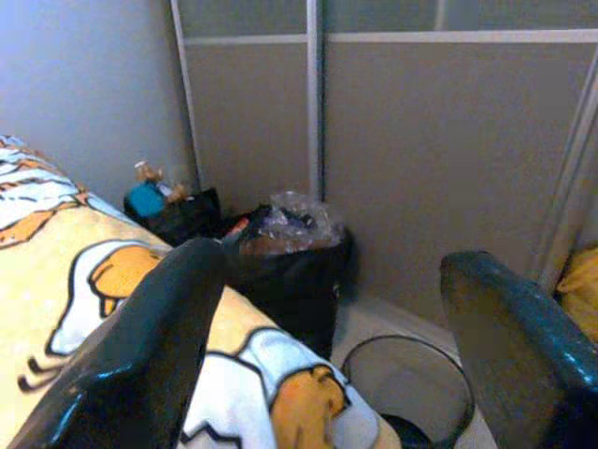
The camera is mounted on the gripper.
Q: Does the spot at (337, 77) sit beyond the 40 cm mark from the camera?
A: yes
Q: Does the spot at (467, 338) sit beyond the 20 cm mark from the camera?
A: no
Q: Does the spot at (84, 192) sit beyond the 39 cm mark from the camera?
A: yes
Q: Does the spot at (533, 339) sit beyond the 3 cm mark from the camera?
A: yes
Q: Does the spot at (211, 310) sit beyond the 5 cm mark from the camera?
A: yes
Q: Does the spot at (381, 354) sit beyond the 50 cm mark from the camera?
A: yes
